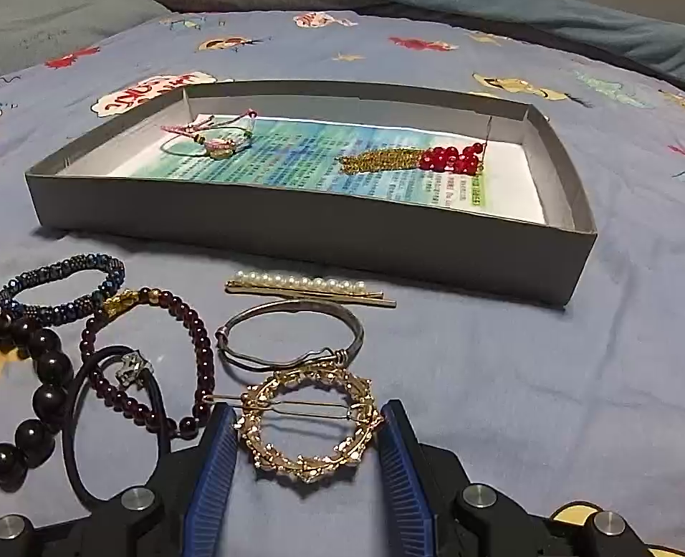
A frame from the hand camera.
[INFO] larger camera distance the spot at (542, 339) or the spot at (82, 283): the spot at (82, 283)
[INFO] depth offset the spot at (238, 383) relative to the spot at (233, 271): -5.0 cm
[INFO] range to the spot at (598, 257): 19.8 cm
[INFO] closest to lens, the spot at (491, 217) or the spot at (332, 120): the spot at (491, 217)
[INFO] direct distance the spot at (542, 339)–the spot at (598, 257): 7.9 cm
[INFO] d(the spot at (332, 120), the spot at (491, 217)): 21.6 cm
